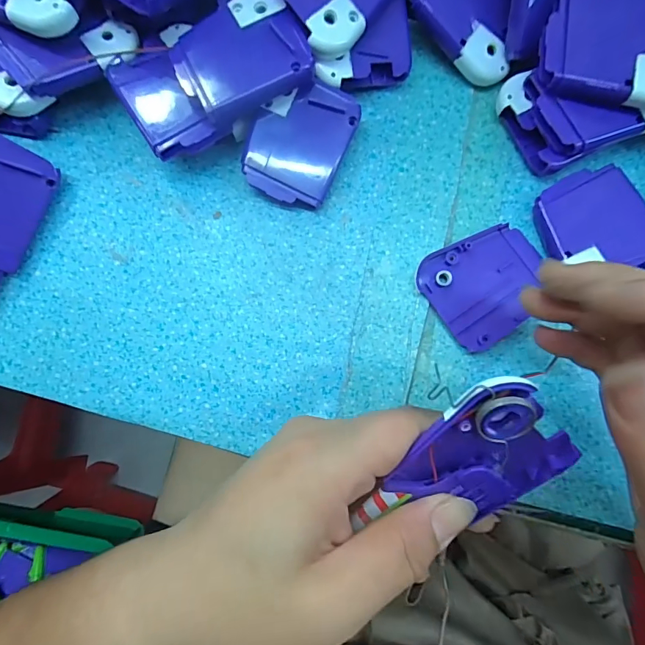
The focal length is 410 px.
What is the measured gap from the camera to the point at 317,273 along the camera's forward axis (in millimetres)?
220

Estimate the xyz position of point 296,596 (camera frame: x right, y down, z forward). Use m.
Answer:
(-0.008, 0.082, 0.123)

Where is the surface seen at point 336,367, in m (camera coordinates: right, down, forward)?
(0.007, 0.023, 0.215)

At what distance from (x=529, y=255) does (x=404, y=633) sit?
0.237 m

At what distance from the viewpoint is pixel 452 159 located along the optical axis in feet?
0.720

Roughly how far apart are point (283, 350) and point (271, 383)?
1.8cm

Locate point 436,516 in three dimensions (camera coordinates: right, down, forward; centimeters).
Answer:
(3.9, 6.7, 14.2)

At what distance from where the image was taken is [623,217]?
203 millimetres

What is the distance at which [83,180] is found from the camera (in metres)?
0.229

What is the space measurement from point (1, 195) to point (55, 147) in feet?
0.140

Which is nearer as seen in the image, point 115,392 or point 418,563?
point 418,563

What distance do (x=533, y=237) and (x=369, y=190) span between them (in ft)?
0.293

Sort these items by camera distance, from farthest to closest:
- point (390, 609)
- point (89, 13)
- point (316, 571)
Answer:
point (390, 609)
point (89, 13)
point (316, 571)

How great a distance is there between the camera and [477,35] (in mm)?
207

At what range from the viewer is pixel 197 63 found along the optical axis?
194 mm

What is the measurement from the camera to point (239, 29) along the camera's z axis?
0.196 m

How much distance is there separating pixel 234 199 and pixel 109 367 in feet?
0.369

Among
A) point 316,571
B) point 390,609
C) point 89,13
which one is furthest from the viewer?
point 390,609

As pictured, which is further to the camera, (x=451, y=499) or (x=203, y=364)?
(x=203, y=364)

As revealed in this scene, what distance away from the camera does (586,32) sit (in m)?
0.184

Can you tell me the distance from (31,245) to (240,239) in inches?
4.53

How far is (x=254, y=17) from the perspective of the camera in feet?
0.643
